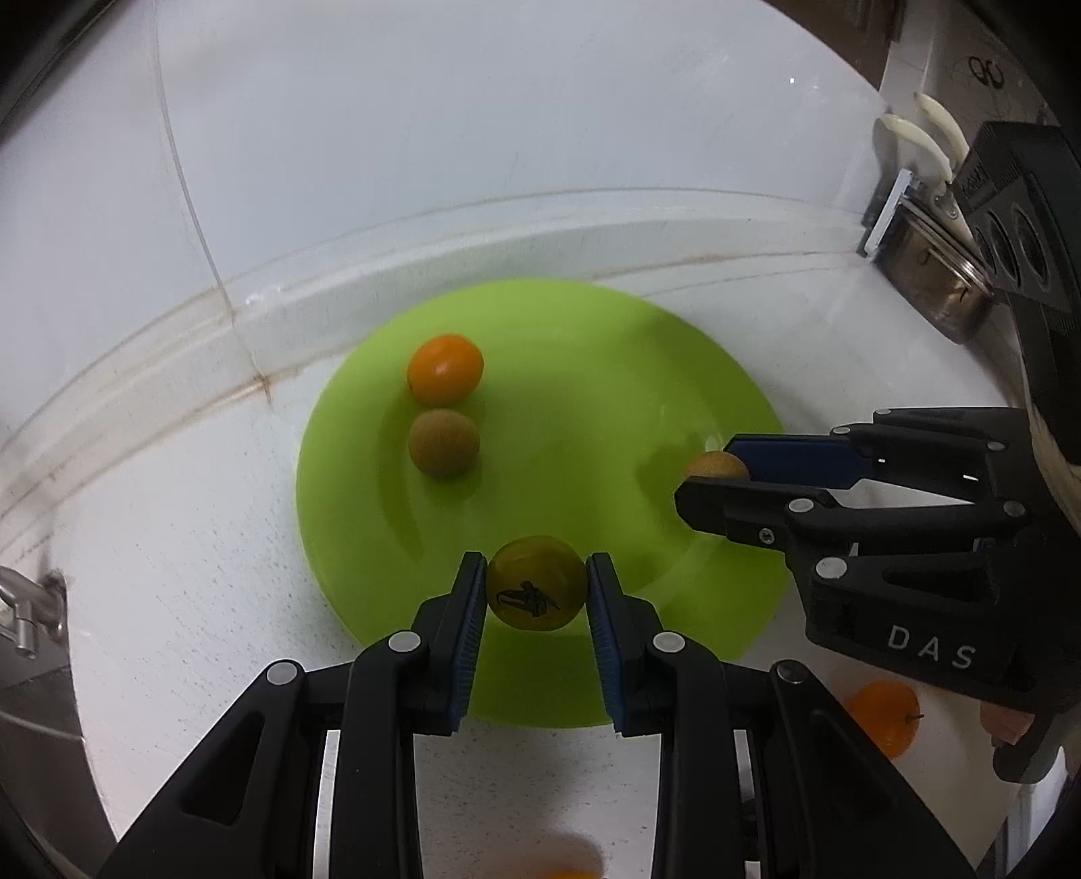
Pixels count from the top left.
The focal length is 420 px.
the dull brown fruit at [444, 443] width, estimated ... 29 millimetres
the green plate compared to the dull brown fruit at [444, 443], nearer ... the dull brown fruit
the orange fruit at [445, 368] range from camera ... 173 millimetres
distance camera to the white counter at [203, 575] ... 138 millimetres
